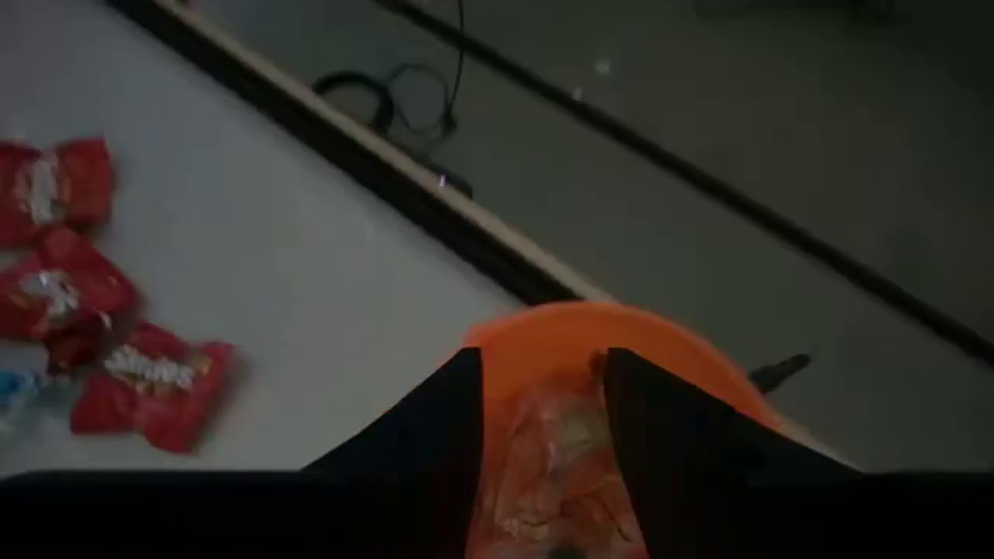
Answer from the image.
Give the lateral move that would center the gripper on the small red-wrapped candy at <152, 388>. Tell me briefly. Around 19.9 cm to the left.
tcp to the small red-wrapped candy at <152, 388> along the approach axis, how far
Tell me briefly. Roughly 13.7 cm.
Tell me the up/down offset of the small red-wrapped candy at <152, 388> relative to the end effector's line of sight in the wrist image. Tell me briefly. 9.3 cm down relative to the gripper axis.
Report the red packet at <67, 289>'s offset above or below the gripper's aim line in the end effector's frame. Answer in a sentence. The gripper should go 5.2 cm down.
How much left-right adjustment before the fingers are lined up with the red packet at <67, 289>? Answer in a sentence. I'd say 26.7 cm to the left.
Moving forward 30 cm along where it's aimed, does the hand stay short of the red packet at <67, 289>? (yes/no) No
